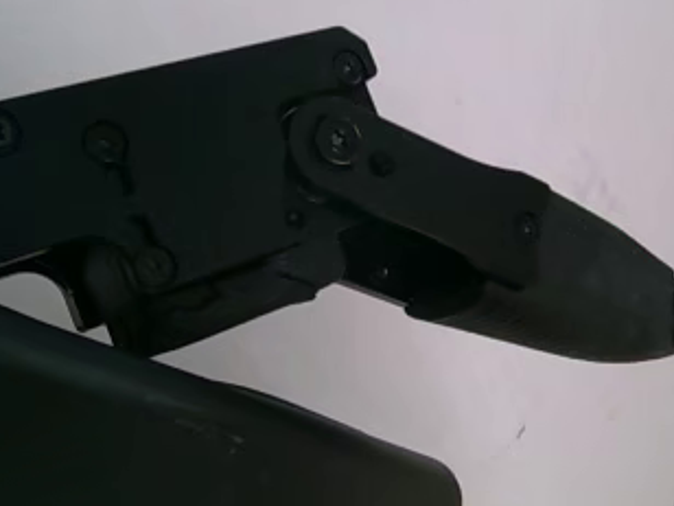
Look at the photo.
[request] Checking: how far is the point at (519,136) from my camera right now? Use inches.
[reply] 13.6in
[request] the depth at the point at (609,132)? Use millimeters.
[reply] 394mm
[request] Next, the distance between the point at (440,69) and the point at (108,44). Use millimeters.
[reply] 129mm
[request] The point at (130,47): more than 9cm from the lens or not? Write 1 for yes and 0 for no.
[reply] 1
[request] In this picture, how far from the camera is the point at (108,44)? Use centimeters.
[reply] 21.9cm
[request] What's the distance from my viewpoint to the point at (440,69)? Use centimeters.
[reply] 30.6cm
